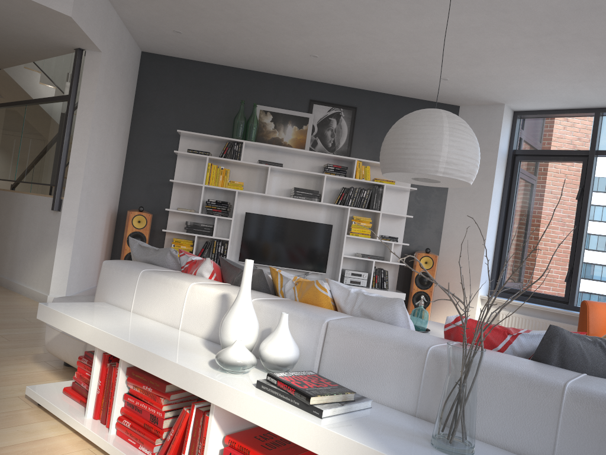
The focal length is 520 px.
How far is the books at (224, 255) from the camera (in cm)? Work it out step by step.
Opposite edges: (225, 241), (221, 267)
Physical span ≈ 31.4 cm
Span in pixels = √((225 − 221)² + (267 − 241)²) = 26 px
Depth = focal length × physical span ÷ span in pixels = 520 × 31.4 ÷ 26 = 628.0 cm
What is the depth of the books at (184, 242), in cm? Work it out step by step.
Opposite edges: (173, 240), (193, 243)
Physical span ≈ 24.9 cm
Span in pixels = √((193 − 173)² + (243 − 240)²) = 20 px
Depth = focal length × physical span ÷ span in pixels = 520 × 24.9 ÷ 20 = 647.4 cm
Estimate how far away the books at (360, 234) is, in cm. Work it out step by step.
Opposite edges: (348, 234), (370, 234)
Physical span ≈ 27.9 cm
Span in pixels = 370 − 348 = 22 px
Depth = focal length × physical span ÷ span in pixels = 520 × 27.9 ÷ 22 = 659.5 cm
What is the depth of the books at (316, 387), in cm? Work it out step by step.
Opposite edges: (267, 375), (354, 399)
Physical span ≈ 29.4 cm
Span in pixels = √((354 − 267)² + (399 − 375)²) = 90 px
Depth = focal length × physical span ÷ span in pixels = 520 × 29.4 ÷ 90 = 169.9 cm
